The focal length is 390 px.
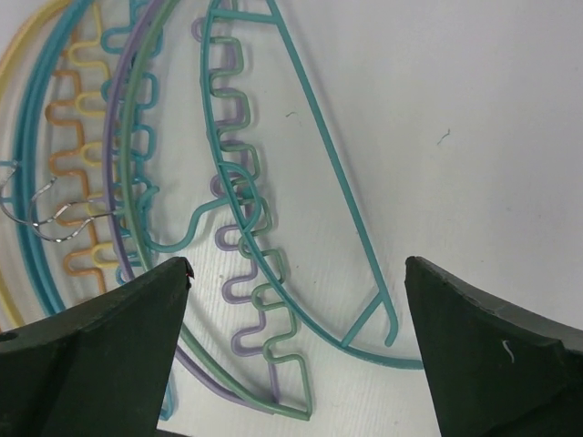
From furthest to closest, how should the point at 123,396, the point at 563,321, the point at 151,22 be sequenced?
1. the point at 151,22
2. the point at 563,321
3. the point at 123,396

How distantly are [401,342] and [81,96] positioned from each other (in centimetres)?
37.0

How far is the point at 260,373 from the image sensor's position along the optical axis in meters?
0.354

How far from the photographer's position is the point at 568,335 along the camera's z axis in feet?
0.254

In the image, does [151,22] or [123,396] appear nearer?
[123,396]

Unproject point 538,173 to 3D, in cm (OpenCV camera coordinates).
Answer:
(21.3, -3.9, 33.3)

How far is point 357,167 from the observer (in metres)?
0.348

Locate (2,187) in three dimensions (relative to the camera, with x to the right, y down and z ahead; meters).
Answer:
(-0.257, -0.028, 0.353)

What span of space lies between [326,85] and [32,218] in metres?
0.299

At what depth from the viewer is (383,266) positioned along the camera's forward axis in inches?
13.57

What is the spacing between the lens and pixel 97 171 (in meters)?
0.371

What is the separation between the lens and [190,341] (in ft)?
1.147

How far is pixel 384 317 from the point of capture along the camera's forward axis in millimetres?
344

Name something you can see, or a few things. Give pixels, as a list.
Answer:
- teal hanger (333, 158)

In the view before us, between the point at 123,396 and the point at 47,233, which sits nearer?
the point at 123,396

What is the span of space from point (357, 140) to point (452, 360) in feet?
0.877

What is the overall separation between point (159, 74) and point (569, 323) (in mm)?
425

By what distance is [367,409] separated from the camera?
0.345m
